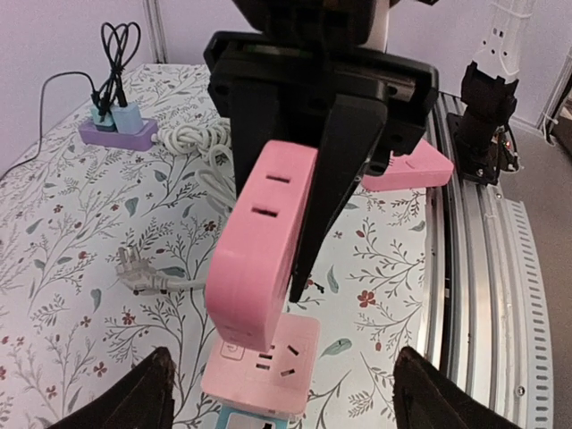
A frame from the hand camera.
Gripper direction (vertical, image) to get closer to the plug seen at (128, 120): up.
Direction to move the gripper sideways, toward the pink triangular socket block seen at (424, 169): right.
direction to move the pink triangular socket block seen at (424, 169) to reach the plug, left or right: left
